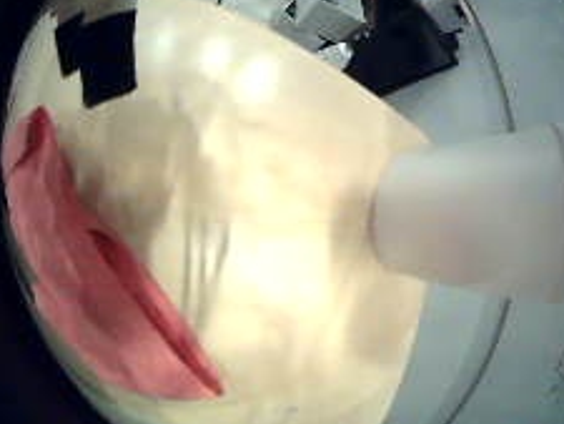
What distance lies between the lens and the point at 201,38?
4.48 inches

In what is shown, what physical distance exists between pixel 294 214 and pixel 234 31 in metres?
0.174

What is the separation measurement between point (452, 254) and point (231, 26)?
282 millimetres

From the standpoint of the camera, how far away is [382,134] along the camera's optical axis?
0.199 m

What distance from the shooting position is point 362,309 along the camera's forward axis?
0.208m

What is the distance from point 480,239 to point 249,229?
18.0 centimetres

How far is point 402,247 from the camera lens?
0.165m

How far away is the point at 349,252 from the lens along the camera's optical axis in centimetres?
19.2

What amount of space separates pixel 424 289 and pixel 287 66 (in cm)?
40.4

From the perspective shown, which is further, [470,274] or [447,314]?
[447,314]

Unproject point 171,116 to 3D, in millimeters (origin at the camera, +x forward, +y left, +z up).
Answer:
(120, 84, 62)

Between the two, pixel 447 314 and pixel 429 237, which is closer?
pixel 429 237

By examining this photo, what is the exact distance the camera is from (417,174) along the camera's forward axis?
0.150 meters

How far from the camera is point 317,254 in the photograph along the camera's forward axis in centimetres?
17.7

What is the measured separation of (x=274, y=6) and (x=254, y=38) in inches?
49.42

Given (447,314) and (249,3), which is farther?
(249,3)

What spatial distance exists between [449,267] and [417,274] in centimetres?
4.8

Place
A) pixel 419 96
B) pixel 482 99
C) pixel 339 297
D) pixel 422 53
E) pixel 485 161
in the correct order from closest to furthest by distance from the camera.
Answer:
1. pixel 485 161
2. pixel 339 297
3. pixel 482 99
4. pixel 422 53
5. pixel 419 96

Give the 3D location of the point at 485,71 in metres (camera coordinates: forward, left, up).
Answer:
(0.323, -0.829, 0.563)

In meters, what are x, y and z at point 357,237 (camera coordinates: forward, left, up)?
(0.195, -0.079, -0.030)

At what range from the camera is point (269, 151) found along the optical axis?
150 mm

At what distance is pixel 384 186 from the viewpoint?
0.185 m

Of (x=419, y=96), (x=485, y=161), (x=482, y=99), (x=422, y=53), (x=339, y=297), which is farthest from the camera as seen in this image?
(x=419, y=96)
